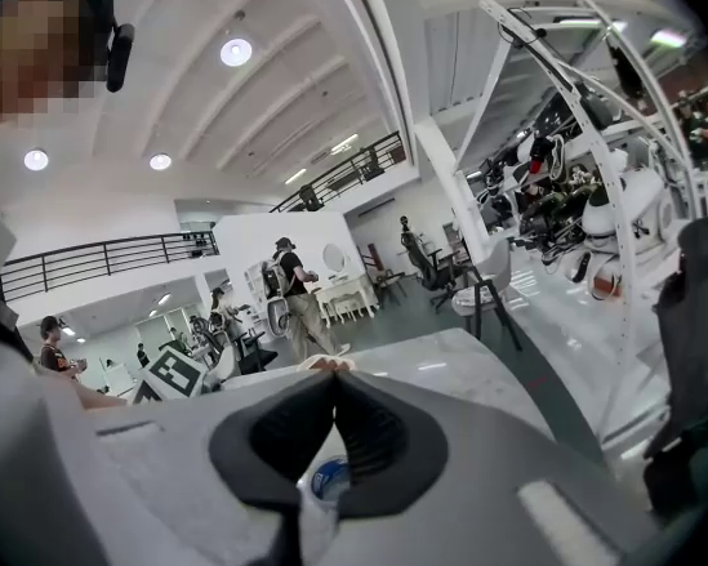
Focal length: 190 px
<question>how far away is pixel (350, 147) from the camera in this shot
Report lengths in m. Digits only.</question>
<answer>7.08</answer>
<question>What's the camera's distance to pixel (441, 283) (m)? Digits only.</question>
<answer>2.45</answer>
<question>I need to know: is pixel (217, 142) nearer the camera than pixel (393, 303) is? (Y/N)</question>
<answer>N</answer>
<question>closer one? pixel (235, 183) / pixel (221, 137)</question>
<answer>pixel (221, 137)</answer>
<question>Does the gap between the lens and pixel (382, 203) exceed 3 m? (Y/N)</question>
<answer>Y</answer>
